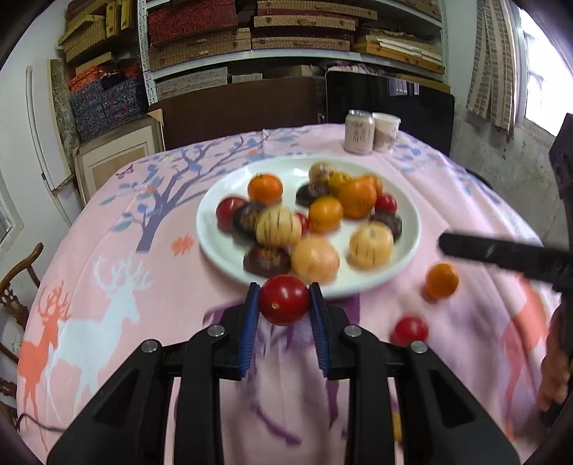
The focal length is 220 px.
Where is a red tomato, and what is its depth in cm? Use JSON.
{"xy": [285, 299], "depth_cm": 10.9}
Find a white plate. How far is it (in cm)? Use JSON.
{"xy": [401, 261], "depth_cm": 16.8}
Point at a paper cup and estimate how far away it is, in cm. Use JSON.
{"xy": [386, 131], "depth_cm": 40.8}
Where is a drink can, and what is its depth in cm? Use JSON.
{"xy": [359, 131], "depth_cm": 40.1}
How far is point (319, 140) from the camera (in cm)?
49.9
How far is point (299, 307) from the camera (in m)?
0.111
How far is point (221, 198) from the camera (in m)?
0.275
